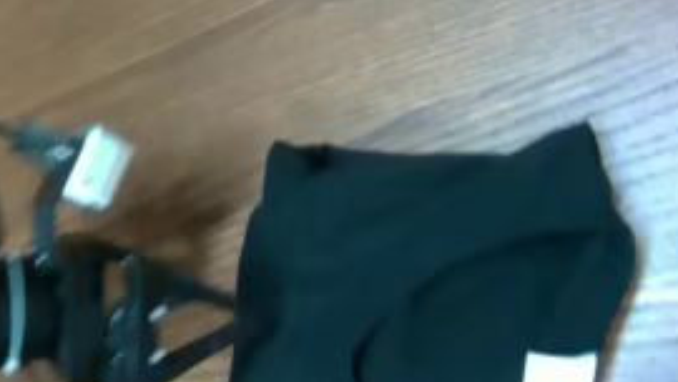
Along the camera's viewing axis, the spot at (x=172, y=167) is 54.7cm out.
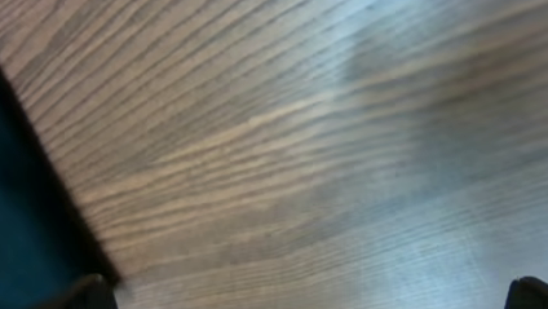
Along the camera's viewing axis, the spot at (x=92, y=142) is 30.2cm out.
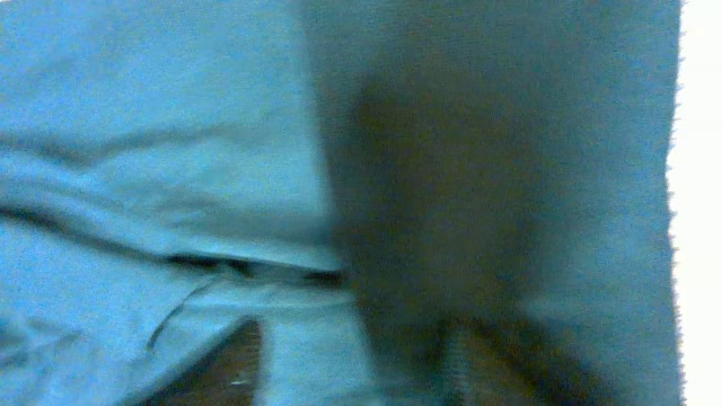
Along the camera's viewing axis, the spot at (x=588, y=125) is 13.3cm out.
